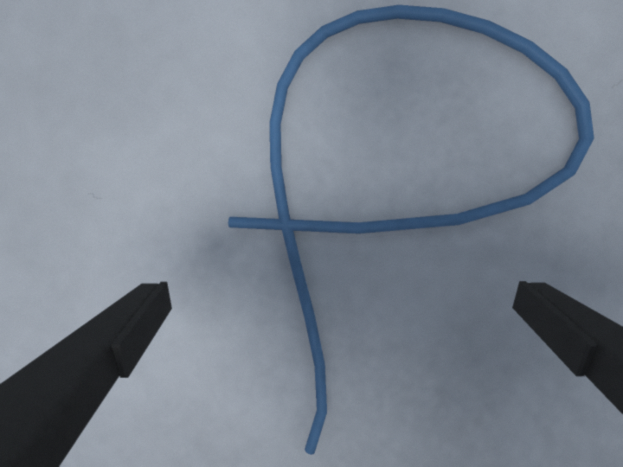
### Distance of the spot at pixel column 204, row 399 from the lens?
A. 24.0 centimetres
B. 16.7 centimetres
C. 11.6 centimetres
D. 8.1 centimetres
B. 16.7 centimetres

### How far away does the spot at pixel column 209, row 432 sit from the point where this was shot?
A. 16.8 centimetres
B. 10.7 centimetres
A. 16.8 centimetres

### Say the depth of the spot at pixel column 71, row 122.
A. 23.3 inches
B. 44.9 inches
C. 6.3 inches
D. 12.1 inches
C. 6.3 inches

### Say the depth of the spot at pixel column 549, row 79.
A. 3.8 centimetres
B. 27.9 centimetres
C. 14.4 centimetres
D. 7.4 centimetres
C. 14.4 centimetres

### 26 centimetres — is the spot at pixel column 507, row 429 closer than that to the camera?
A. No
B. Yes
B. Yes

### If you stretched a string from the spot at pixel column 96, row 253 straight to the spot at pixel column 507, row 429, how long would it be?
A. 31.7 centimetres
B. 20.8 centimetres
B. 20.8 centimetres

